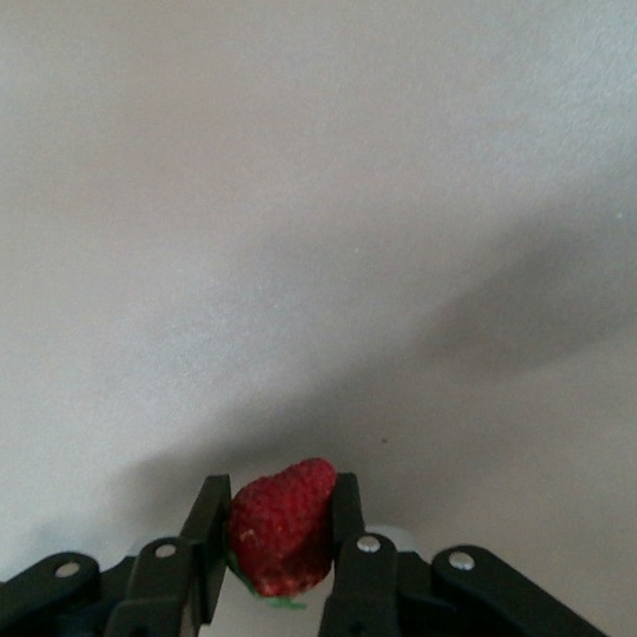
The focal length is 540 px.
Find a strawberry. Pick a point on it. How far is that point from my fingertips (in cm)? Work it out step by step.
Where the fingertips would meet: at (280, 502), depth: about 16.4 cm
Strawberry: at (279, 539), depth: about 12.8 cm
Ahead = object depth - fingertip depth = 12.8 - 16.4 = -3.6 cm
Right of the fingertips: about 0.2 cm
Down from the fingertips: about -0.4 cm
Straight-line distance = sqrt(ahead^2 + right^2 + down^2) = sqrt((-3.6)^2 + 0.2^2 + (-0.4)^2) = 3.6 cm
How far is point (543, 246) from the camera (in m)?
0.204
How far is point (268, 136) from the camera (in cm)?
22.6
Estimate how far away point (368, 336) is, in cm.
23.4
